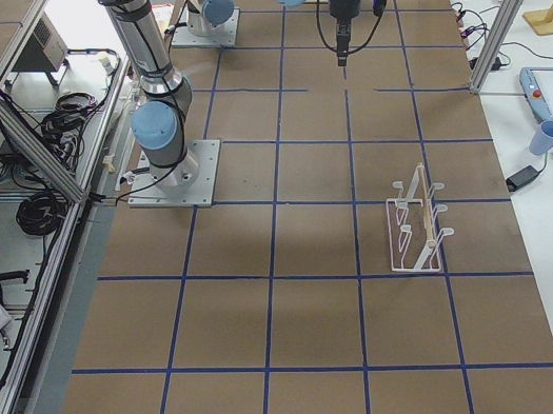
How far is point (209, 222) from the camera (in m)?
1.148
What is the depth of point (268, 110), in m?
1.370
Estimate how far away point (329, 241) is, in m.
1.113
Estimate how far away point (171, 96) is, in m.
1.079
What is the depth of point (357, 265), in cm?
107.6
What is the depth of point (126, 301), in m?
1.030
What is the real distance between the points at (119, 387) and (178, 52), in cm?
121.3
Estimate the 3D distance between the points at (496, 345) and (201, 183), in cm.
93.6
